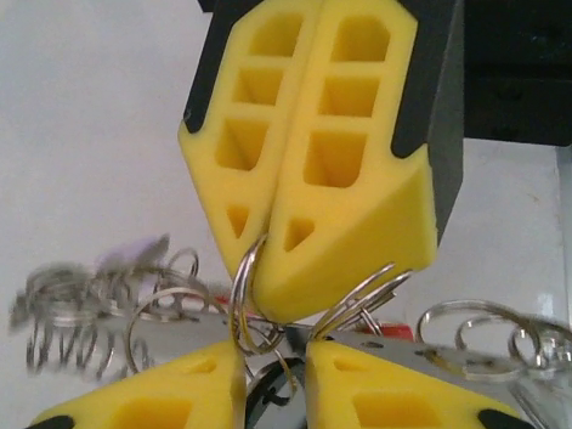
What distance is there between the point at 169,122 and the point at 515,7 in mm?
315

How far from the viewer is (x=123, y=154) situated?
0.369 m

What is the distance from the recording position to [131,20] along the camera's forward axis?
1.529 ft

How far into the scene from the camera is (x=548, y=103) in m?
0.121

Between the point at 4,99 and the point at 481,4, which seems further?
the point at 4,99

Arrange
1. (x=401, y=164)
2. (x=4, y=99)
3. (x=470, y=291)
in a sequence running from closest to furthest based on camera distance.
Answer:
(x=401, y=164) → (x=470, y=291) → (x=4, y=99)

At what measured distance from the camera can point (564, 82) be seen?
4.53 inches

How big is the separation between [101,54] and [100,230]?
20.2cm

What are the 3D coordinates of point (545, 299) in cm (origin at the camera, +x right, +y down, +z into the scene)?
(14.7, 4.8, 27.8)

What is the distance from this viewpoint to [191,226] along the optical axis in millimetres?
328

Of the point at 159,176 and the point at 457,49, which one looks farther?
the point at 159,176

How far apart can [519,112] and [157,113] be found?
31.8cm

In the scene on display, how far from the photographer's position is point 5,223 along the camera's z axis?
0.345m

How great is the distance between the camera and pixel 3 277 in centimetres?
32.1

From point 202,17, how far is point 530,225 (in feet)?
1.128

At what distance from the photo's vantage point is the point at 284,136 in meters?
0.089

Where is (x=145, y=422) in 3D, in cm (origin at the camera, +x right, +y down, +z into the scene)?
(-2.1, 3.1, 7.3)

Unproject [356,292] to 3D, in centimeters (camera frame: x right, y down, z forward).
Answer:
(1.4, 1.5, 9.4)

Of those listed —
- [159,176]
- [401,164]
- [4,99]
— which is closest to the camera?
[401,164]

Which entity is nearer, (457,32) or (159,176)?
(457,32)

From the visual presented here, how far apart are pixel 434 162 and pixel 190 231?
25.9cm

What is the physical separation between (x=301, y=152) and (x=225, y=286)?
8.88 inches

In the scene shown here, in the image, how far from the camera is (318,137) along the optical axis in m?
0.087
